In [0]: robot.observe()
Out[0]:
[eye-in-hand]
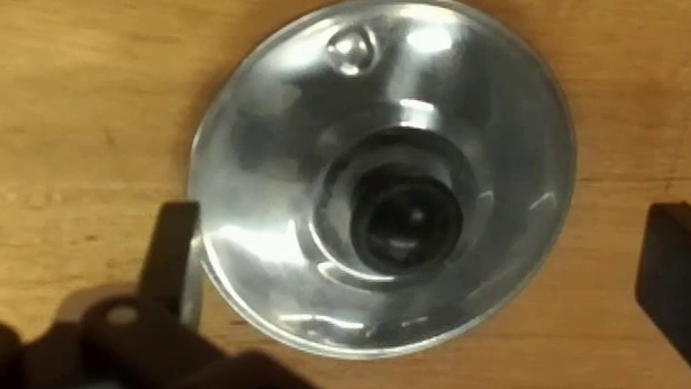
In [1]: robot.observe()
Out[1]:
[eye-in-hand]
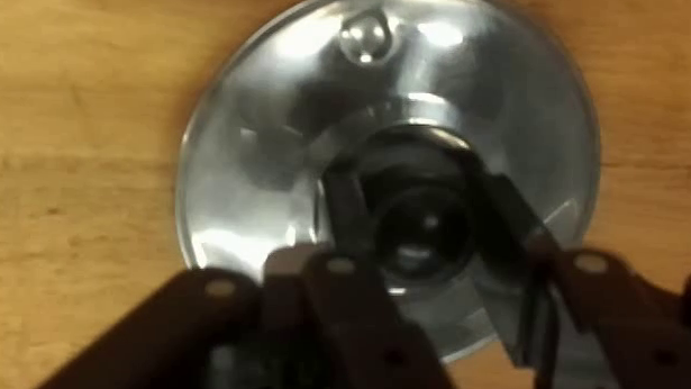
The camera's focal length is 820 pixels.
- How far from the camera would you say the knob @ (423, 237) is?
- It's roughly 16.5 centimeters from the lens.
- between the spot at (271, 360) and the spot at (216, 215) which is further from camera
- I'd go with the spot at (216, 215).
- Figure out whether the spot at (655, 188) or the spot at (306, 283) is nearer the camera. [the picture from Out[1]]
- The spot at (306, 283) is closer.
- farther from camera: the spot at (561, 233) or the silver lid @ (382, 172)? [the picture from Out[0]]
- That's the spot at (561, 233).
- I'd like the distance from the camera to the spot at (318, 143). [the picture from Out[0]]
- The camera is 18.7 centimeters from the spot at (318, 143).
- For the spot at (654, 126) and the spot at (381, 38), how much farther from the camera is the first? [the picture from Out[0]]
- 3.6 centimeters behind.
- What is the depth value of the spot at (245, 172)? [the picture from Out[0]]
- It's 18.9 centimeters away.
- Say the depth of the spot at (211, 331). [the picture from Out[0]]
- The spot at (211, 331) sits about 21.7 centimeters away.
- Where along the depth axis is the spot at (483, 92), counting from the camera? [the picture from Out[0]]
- 19.1 centimeters.
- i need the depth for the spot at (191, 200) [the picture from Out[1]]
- The camera is 17.5 centimeters from the spot at (191, 200).
